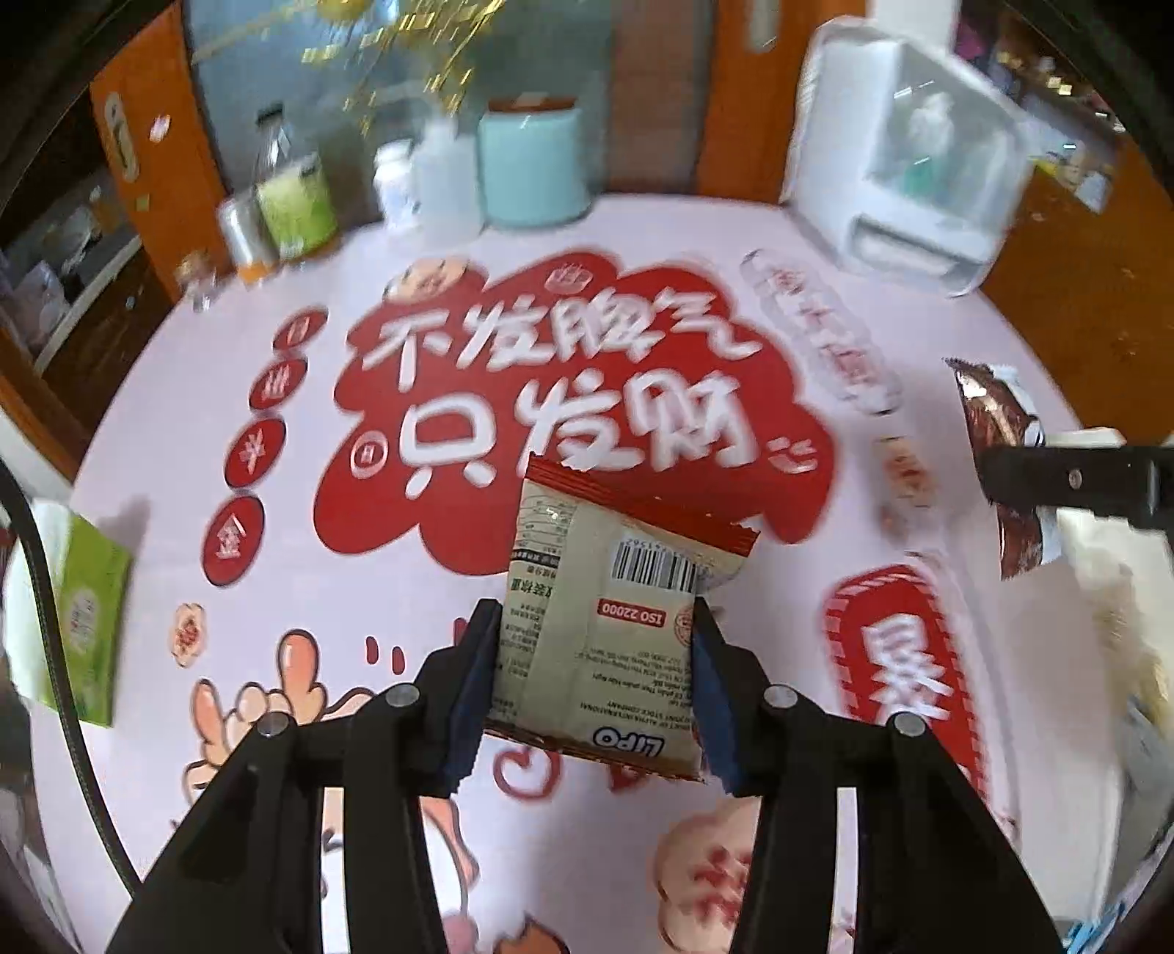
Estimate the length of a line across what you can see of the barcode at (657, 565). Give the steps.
Physical size: about 2.1 cm
Opposite edges: (615, 557), (696, 574)
Size in pixels = sqrt((696 - 615)^2 + (574 - 557)^2) = 83 px
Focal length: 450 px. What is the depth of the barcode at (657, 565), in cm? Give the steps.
Distance = focal length * physical size / size in pixels = 450 * 2.1 / 83 = 11.4 cm
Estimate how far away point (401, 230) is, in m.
0.395
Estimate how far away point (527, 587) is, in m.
0.110
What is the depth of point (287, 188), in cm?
29.3
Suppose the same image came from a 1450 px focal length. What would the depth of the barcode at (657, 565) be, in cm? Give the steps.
Distance = focal length * physical size / size in pixels = 1450 * 2.1 / 83 = 36.7 cm
